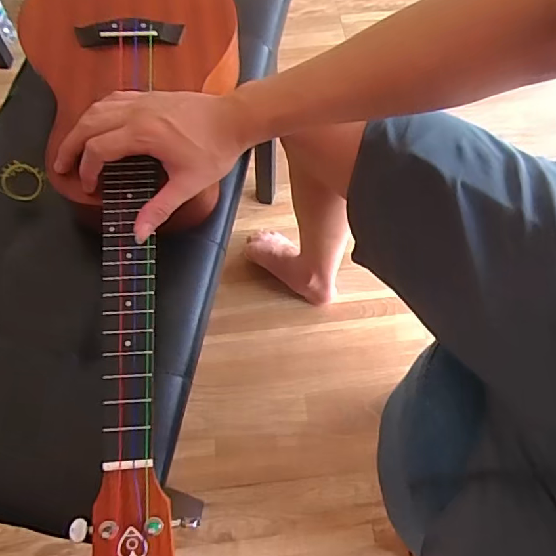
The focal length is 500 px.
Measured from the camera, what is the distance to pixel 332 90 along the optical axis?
15.16 inches

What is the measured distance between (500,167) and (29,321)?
44.6 centimetres

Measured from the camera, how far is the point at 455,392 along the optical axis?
0.47 m

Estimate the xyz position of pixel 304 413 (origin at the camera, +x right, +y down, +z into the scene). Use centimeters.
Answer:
(4.8, 24.2, 88.2)

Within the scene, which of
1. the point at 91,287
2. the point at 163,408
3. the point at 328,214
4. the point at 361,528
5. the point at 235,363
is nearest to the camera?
the point at 163,408

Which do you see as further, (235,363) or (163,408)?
(235,363)

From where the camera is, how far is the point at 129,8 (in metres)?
0.49

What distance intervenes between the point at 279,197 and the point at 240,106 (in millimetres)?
689

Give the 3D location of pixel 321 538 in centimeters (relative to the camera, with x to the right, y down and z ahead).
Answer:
(7.0, 42.1, 79.2)

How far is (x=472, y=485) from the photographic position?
421mm

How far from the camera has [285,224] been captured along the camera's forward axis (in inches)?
42.00

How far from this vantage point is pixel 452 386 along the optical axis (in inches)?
18.66

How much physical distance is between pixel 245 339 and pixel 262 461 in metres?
0.23

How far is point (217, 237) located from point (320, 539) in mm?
563

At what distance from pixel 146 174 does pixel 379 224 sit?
0.24 m

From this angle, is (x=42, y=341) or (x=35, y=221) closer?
(x=42, y=341)

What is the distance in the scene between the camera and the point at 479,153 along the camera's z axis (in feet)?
1.50

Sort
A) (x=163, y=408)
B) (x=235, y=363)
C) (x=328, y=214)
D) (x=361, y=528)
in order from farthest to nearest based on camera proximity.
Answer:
1. (x=235, y=363)
2. (x=361, y=528)
3. (x=328, y=214)
4. (x=163, y=408)

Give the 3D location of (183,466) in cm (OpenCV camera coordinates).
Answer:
(-16.3, 32.6, 84.4)

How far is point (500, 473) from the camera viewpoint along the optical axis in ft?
1.31

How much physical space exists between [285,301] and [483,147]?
580mm

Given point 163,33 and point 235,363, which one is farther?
point 235,363

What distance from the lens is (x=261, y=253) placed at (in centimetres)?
96.9
